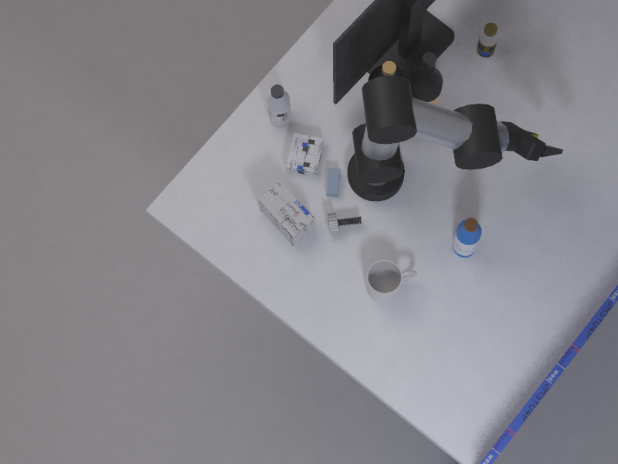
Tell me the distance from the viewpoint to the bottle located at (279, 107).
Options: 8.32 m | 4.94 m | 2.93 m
2.93 m

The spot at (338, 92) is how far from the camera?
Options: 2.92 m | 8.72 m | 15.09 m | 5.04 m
2.92 m

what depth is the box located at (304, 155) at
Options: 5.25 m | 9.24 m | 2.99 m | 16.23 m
2.99 m

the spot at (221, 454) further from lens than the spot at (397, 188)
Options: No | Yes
Yes

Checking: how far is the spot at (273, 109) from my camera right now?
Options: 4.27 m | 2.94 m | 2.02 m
2.94 m

